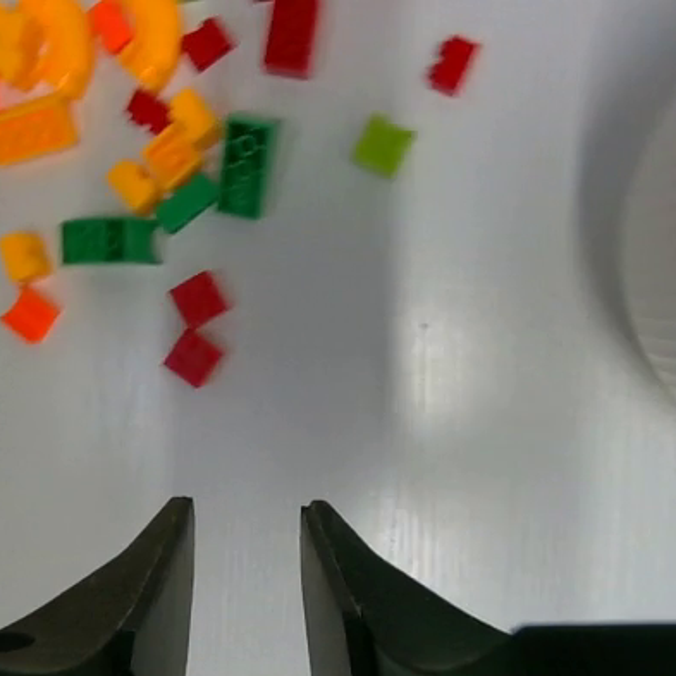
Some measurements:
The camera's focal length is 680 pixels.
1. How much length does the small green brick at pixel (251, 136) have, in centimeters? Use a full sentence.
The longest measurement of the small green brick at pixel (251, 136) is around 3 cm.
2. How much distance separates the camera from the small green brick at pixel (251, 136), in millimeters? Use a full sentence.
The small green brick at pixel (251, 136) is at a depth of 222 mm.
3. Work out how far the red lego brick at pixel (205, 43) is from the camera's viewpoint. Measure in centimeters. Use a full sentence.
Seen from the camera, the red lego brick at pixel (205, 43) lies at a depth of 23 cm.
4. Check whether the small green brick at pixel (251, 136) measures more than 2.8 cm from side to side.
nope
